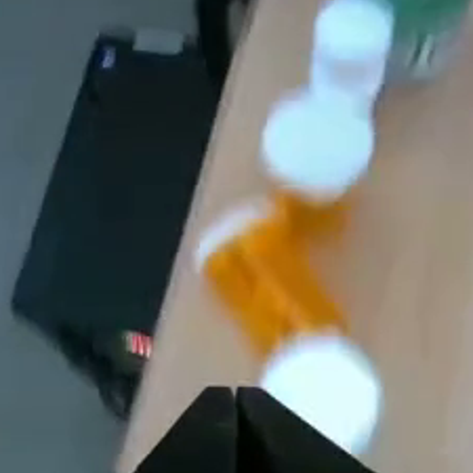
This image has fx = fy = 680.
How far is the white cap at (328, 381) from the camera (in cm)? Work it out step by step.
Physical size ≈ 3.9 cm
Edge pixels: (283, 347), (377, 419)
Size in pixels = √((377 − 283)² + (419 − 347)²) = 118 px
Distance = focal length × physical size ÷ size in pixels = 680 × 3.9 ÷ 118 = 22.5 cm
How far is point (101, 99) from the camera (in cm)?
101.2
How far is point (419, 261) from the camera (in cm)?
33.0
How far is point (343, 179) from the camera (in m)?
0.282
